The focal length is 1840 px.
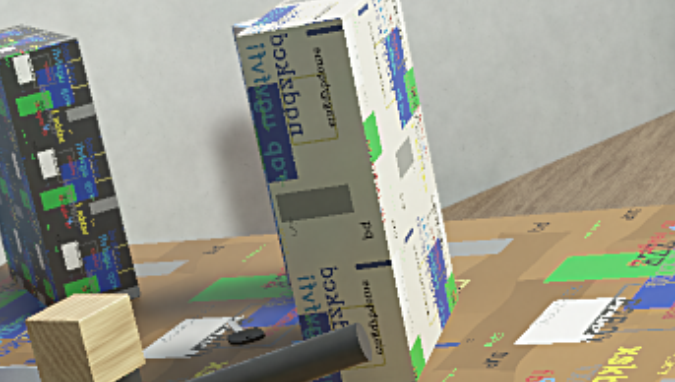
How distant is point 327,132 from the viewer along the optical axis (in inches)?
42.13

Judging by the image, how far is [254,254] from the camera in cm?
146.6

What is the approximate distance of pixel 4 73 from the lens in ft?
4.432

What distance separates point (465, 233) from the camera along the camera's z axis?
1.401 meters

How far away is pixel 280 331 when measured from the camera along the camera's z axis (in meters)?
1.257

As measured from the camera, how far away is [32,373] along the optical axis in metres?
1.137

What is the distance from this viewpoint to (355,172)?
1073 millimetres
